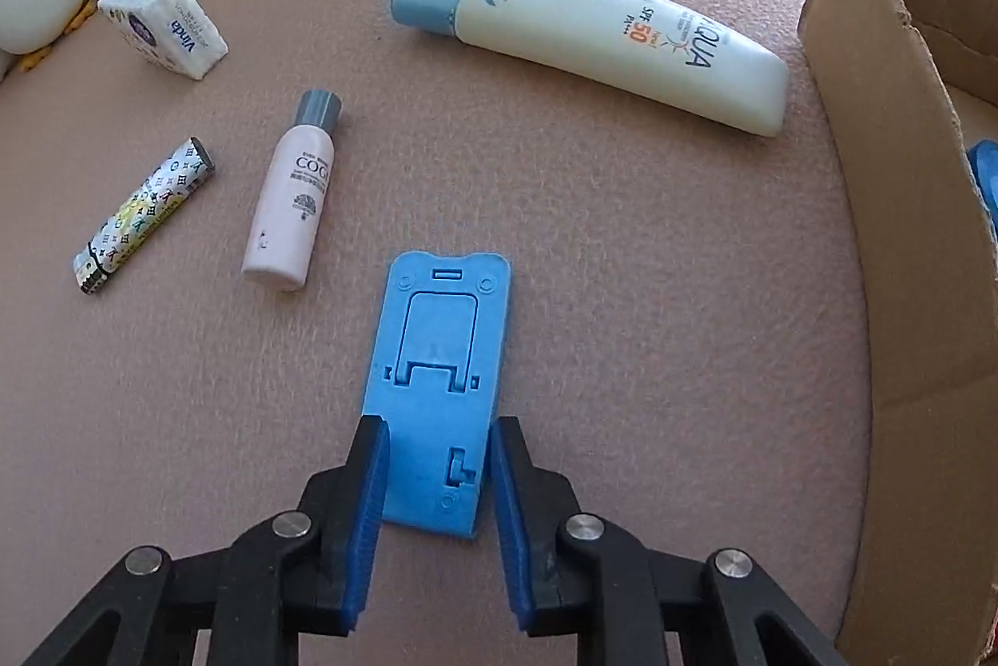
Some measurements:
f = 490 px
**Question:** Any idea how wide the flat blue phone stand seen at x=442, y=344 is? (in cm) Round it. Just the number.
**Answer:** 4

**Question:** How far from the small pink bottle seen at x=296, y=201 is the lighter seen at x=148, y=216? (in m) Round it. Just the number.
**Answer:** 0.08

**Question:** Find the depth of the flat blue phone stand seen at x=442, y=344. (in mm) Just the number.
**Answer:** 131

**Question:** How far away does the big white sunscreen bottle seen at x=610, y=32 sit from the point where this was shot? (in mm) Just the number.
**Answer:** 128

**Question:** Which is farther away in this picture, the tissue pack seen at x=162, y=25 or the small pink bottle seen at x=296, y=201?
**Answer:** tissue pack

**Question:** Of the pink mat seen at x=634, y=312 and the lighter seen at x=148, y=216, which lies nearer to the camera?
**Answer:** pink mat

